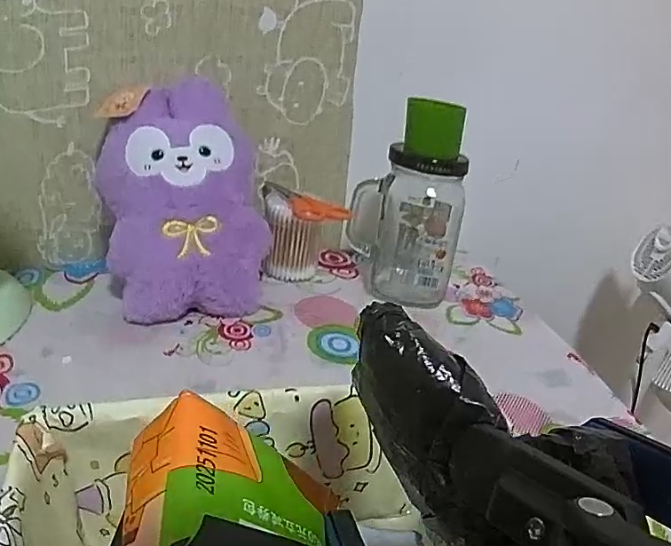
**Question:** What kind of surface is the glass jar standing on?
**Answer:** A table with a colorful patterned cover

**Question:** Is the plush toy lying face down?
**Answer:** No, it is upright and facing the camera.

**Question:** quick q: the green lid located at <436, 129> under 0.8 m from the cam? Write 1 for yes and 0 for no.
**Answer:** 1

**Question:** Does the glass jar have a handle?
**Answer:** Yes, it does

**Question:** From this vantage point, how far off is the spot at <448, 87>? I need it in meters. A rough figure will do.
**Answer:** 0.59 m or so.

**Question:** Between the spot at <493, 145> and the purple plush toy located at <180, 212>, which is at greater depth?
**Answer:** The spot at <493, 145> is further.

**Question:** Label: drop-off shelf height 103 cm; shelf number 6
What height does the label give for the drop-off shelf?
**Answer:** The label gives a height of 103 cm.

